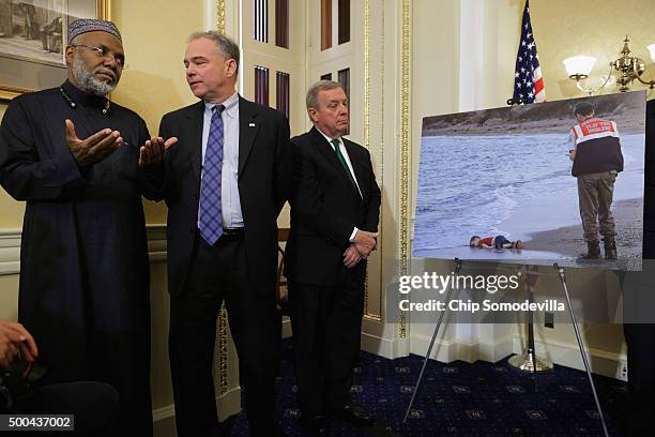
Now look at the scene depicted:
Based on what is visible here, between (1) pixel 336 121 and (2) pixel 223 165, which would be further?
(1) pixel 336 121

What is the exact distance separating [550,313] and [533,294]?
0.22m

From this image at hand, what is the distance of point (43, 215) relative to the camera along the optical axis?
5.22ft

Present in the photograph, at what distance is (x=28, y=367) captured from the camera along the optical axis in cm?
100

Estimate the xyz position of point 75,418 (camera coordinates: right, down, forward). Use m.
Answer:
(-0.52, 0.41, 0.99)

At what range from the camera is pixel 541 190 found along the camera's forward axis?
2215 millimetres

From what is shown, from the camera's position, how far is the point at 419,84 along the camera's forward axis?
3.44 m

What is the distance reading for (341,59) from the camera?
3.80 metres

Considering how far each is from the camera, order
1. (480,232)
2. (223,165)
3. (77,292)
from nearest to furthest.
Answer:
(77,292), (223,165), (480,232)

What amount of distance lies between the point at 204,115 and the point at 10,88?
2.25 feet

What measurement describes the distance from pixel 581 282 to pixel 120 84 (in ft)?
9.84

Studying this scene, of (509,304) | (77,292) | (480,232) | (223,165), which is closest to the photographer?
(77,292)

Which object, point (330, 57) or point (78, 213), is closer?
point (78, 213)

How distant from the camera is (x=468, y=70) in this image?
3266 millimetres

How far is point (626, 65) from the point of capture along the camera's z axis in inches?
116

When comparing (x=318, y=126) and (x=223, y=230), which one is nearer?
(x=223, y=230)

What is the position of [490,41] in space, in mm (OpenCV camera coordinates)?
(1118, -1213, 3297)

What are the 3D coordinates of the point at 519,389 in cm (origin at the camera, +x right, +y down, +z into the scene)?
(113, 100, 282)

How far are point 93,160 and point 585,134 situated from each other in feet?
6.38

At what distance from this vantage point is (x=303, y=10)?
162 inches

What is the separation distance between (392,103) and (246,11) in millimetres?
1433

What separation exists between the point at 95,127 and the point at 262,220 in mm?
676

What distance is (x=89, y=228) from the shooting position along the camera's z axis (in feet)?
5.39
